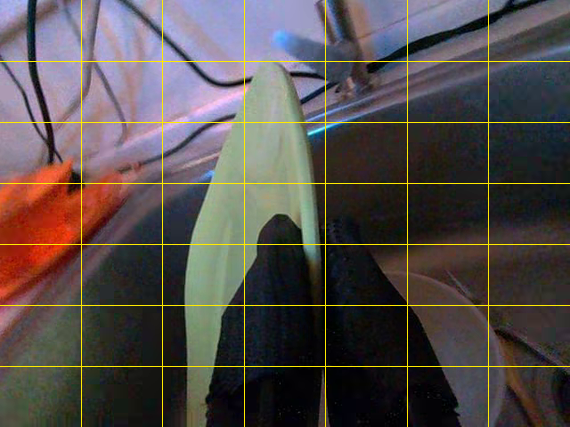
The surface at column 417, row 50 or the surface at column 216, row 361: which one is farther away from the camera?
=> surface at column 417, row 50
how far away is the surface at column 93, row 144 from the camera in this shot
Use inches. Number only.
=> 19.2
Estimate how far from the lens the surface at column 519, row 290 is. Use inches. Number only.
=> 12.4
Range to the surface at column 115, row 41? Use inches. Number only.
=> 15.7
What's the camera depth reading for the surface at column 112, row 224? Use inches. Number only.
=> 13.7
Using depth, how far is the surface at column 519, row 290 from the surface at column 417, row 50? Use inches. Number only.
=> 9.9
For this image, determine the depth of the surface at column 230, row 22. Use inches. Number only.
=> 14.7
